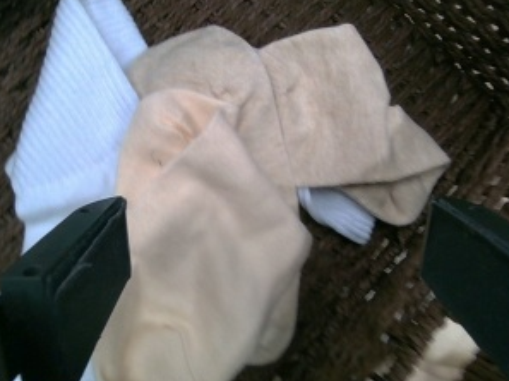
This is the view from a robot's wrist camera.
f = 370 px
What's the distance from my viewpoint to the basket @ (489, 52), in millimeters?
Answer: The z-distance from the camera to the basket @ (489, 52) is 210 mm.
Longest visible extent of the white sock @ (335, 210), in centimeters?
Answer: Measured end to end, the white sock @ (335, 210) is approximately 4.7 cm.
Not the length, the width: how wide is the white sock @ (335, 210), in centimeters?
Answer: The white sock @ (335, 210) has a width of 1.9 cm.
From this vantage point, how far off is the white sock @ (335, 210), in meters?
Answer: From the lens, the white sock @ (335, 210) is about 0.198 m away.
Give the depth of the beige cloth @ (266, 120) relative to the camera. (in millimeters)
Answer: The camera is separated from the beige cloth @ (266, 120) by 182 mm.
